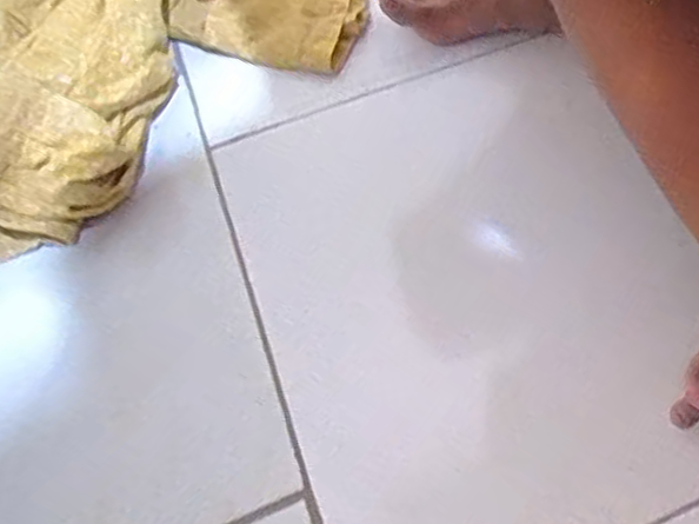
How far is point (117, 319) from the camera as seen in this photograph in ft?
1.886

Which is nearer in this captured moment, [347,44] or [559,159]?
[347,44]

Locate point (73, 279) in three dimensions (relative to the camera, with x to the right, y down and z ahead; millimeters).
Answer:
(-198, 12, 589)

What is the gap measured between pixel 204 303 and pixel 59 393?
0.363 feet

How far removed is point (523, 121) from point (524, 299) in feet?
0.637

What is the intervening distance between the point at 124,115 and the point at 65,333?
0.170 meters

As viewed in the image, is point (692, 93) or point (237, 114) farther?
point (237, 114)

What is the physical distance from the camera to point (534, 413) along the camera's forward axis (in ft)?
2.460

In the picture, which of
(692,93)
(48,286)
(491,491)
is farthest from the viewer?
(491,491)

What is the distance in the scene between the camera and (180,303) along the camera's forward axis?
580 mm

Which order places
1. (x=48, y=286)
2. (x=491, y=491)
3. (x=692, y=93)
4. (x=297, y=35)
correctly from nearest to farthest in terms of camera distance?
(x=692, y=93)
(x=48, y=286)
(x=297, y=35)
(x=491, y=491)

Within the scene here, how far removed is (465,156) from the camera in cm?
70.5

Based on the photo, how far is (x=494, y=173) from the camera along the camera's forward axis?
724 mm

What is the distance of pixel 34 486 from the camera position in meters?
0.507

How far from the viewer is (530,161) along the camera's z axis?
0.732 m

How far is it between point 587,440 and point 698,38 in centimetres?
56.5

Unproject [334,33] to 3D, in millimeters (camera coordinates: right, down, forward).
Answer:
(-9, -203, 647)

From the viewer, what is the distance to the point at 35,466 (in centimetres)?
51.5

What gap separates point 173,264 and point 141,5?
0.693 feet

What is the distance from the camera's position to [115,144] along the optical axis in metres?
0.563

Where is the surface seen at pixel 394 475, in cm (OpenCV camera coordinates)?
(4.7, 20.0, 69.0)

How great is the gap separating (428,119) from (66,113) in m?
0.297

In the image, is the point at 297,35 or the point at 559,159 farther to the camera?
the point at 559,159
